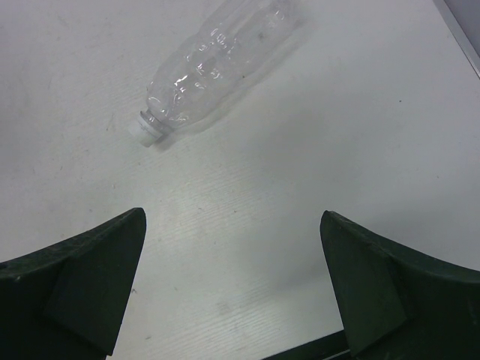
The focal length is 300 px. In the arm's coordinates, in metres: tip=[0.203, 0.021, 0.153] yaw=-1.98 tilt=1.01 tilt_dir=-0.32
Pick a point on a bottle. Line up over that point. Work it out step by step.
Bottle: pixel (238, 37)
Where the gripper would land: (255, 218)
Offset right in the image: about -0.016 m
Offset up in the image: about 0.192 m
Image right, in the arm's axes = (cos(yaw), sin(yaw)) = (cos(-1.98), sin(-1.98)) = (-0.398, -0.917)
Image up, in the arm's axes = (-sin(yaw), cos(yaw)) = (0.917, -0.398)
Move = offset right * image right + offset up * image up = -0.016 * (-0.398, -0.917) + 0.192 * (0.917, -0.398) = (0.182, -0.062) m
Target = tip + move = (0.203, 0.021) + (0.182, -0.062) = (0.385, -0.041) m
Length of the move = sqrt(0.182^2 + (-0.062)^2) = 0.192 m
Lined up already (within 0.02 m)? 0.192 >= 0.02, so no
